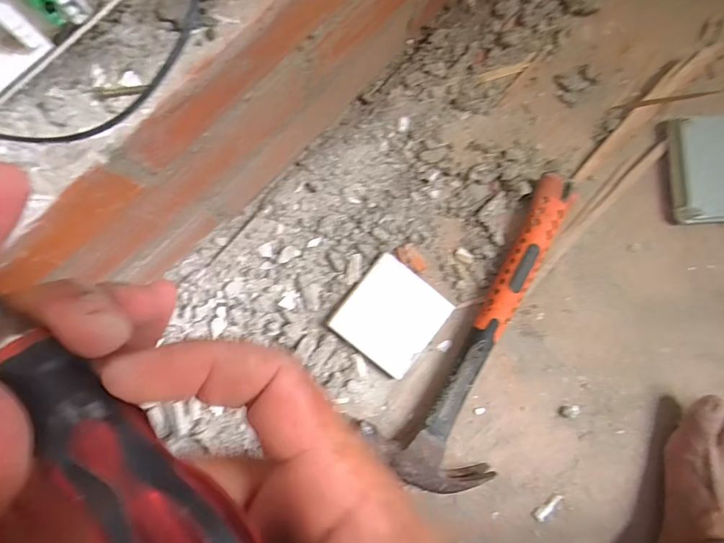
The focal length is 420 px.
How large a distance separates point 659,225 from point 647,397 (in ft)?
0.55

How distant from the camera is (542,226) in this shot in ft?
1.27

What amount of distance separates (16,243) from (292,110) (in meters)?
0.21

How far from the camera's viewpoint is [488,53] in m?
0.42

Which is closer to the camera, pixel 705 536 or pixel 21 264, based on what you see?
pixel 21 264

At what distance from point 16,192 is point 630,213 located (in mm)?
468

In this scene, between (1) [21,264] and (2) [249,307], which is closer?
(1) [21,264]

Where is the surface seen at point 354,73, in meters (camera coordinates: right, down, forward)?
(-0.007, -0.173, 0.369)

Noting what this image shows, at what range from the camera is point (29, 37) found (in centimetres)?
15.4

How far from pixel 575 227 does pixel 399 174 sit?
181 millimetres

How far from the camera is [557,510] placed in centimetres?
40.0

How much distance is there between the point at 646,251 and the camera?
41.4 centimetres

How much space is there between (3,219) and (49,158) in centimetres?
8.4

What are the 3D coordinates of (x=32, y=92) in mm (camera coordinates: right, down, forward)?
(-143, -78, 183)

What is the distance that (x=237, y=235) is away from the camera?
39.7cm

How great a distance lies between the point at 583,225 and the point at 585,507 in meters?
0.27

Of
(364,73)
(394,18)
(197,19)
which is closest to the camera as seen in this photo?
(197,19)

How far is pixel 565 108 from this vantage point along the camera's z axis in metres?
0.42

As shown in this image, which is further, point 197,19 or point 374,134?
point 374,134

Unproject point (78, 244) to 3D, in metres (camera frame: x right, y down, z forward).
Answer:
(-0.162, -0.015, 0.242)

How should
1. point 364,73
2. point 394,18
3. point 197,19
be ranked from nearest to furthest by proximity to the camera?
point 197,19, point 394,18, point 364,73

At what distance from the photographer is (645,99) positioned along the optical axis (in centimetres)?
41.4

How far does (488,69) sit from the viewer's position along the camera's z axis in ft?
1.37
